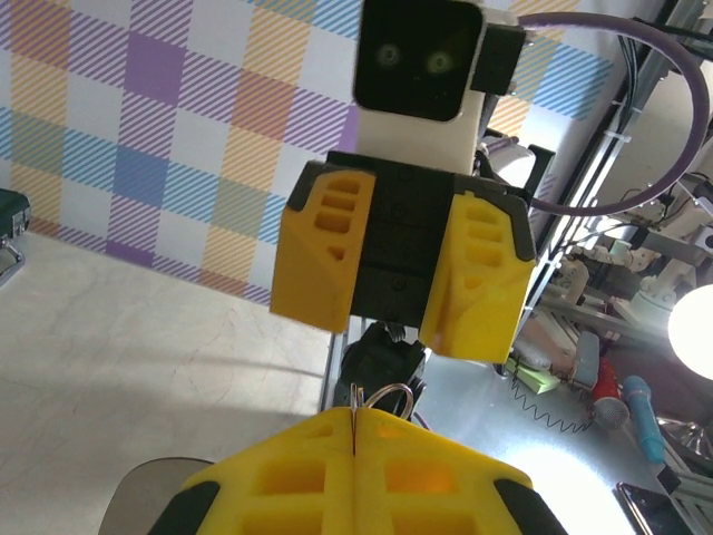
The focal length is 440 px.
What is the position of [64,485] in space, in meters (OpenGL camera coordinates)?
(-0.245, -0.185, -0.371)

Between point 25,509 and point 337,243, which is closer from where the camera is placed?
point 337,243

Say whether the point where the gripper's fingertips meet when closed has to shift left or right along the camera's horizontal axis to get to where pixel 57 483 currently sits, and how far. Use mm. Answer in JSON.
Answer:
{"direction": "left", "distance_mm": 251}

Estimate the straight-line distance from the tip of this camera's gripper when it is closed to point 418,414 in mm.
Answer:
545

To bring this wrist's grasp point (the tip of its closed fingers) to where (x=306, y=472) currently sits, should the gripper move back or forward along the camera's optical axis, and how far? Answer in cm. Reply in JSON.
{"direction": "back", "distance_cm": 2.1}

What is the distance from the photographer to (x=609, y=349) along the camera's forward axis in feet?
3.882

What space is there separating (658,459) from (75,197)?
1.049m

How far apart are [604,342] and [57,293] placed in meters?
1.249

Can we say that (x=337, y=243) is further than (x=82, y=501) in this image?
No

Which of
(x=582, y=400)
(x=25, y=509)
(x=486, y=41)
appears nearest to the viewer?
(x=486, y=41)

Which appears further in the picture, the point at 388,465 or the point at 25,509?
the point at 25,509

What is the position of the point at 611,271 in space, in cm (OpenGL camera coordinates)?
(73.2, -0.7, -121.9)

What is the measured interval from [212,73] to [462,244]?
0.666 metres

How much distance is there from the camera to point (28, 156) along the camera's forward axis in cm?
74.0

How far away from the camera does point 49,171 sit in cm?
74.8

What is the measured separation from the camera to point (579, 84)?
651 millimetres

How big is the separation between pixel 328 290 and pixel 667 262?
1.380 m

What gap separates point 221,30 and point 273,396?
53.5cm

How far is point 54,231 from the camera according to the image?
78.9cm

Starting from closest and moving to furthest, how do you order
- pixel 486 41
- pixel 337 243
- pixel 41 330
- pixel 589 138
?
pixel 337 243 < pixel 486 41 < pixel 41 330 < pixel 589 138

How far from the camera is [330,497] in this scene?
6.1 centimetres

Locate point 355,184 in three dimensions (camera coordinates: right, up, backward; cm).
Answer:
(0.2, 2.9, -15.0)

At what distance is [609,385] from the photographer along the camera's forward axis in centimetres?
78.0

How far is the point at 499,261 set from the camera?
0.424 feet

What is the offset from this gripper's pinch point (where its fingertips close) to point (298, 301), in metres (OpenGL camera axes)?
(-0.015, 0.026, -0.031)

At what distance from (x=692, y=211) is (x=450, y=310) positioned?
0.800 metres

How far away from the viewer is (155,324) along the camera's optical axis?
0.598 meters
